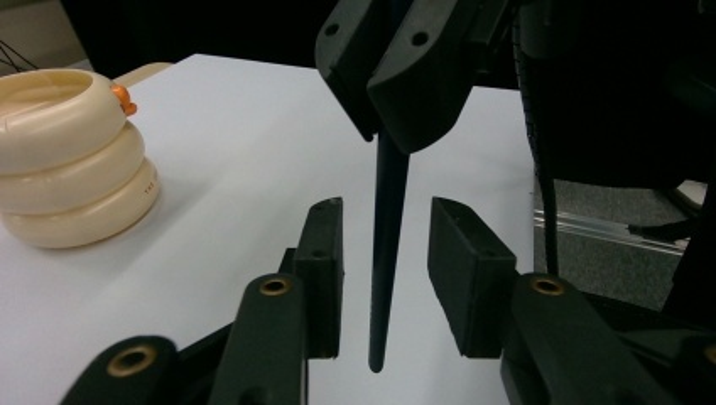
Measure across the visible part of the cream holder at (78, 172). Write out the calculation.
Actual span ≈ 12.5 cm
Opposite edges: (79, 70), (79, 245)
Span in pixels = 245 − 70 = 175 px
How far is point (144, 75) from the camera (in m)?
0.564
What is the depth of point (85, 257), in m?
0.258
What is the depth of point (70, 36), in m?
1.385
